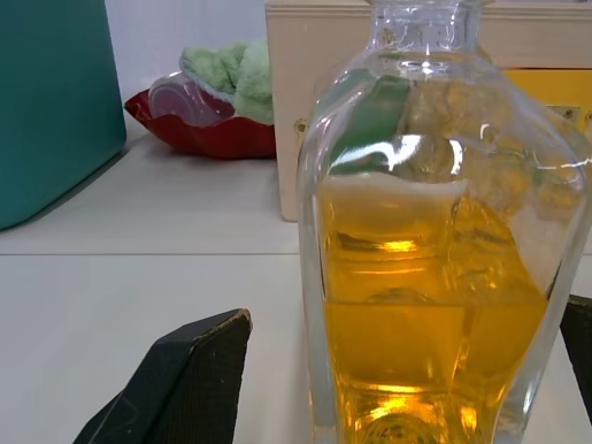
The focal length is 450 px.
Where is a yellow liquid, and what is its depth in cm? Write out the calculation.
Location: (435, 305)
Opposite edges: (329, 350), (534, 334)
Size in the image = √((534 - 329)² + (350 - 334)²) = 206 px
Actual size ≈ 4.3 cm
Depth = focal length · actual size / size in the image = 450 · 4.3 / 206 = 9.4 cm
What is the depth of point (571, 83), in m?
0.27
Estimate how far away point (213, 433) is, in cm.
7.6
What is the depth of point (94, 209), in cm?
32.9
